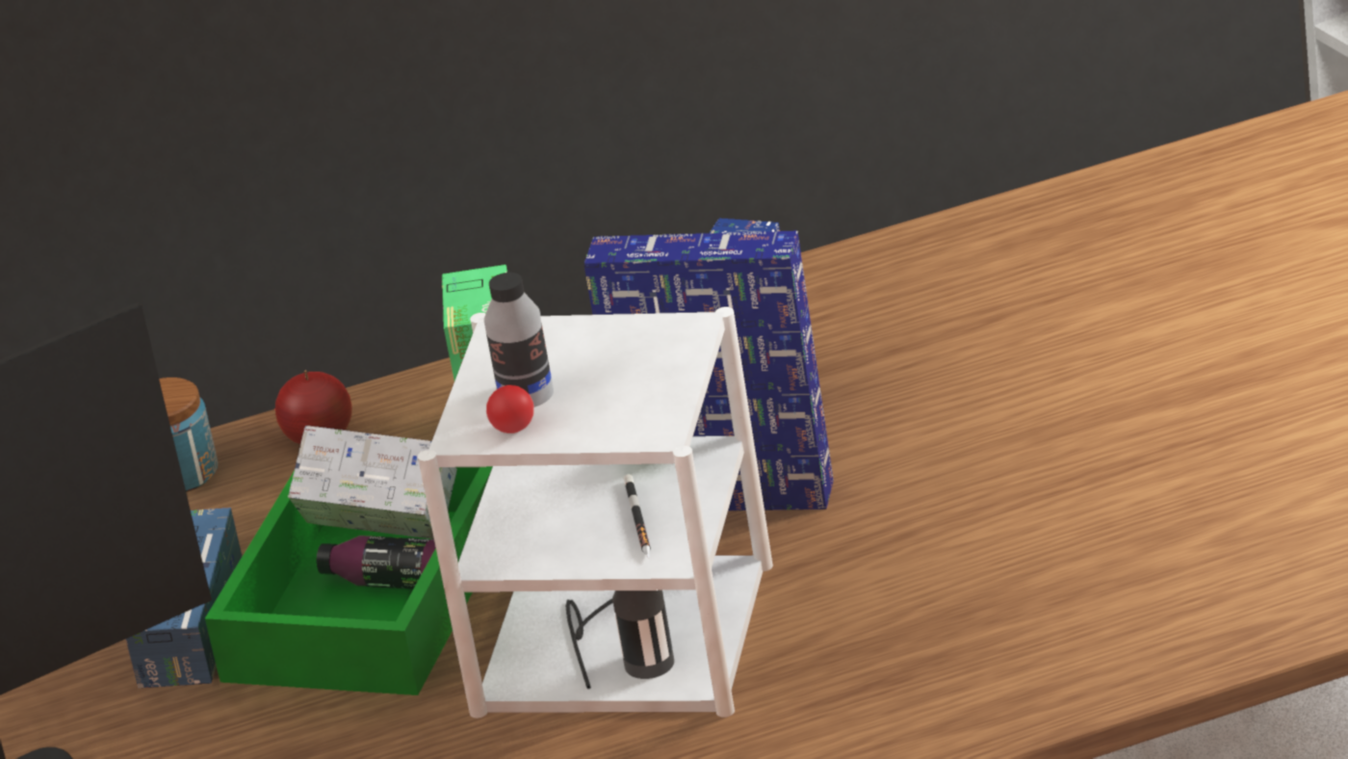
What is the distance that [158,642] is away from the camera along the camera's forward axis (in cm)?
422.6

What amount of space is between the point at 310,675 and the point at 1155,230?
3.486ft

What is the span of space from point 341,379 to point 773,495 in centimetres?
79.7

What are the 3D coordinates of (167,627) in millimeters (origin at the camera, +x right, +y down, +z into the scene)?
(-475, 232, 4218)

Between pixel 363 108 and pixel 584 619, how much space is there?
2.746 ft

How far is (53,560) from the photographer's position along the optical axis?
3998mm

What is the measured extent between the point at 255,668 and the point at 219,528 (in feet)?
0.60

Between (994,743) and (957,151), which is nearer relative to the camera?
(994,743)

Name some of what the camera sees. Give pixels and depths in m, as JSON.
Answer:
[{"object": "box", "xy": [364, 482], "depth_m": 4.275}, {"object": "ball", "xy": [509, 409], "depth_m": 3.981}]

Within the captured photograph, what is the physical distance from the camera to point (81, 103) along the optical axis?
472.1 centimetres

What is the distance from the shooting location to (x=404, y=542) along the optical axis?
4.31m

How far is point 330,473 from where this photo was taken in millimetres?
4285

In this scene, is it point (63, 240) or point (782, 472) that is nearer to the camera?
point (782, 472)

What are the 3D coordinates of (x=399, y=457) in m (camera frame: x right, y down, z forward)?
(-0.261, 0.074, 4.279)

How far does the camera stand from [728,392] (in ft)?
13.69

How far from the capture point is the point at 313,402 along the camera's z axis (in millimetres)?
4524

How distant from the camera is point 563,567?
4064 mm

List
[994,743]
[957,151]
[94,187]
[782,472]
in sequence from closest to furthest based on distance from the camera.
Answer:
[994,743]
[782,472]
[94,187]
[957,151]
